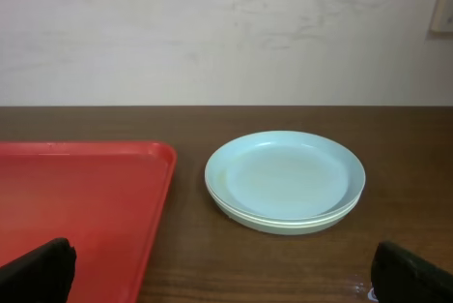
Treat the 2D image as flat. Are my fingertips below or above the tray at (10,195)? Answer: below
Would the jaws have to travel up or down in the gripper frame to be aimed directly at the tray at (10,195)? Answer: down
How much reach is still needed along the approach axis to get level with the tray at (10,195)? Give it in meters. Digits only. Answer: 0.251
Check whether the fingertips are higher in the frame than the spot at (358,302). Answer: yes
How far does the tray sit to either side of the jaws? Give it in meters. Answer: left 0.266
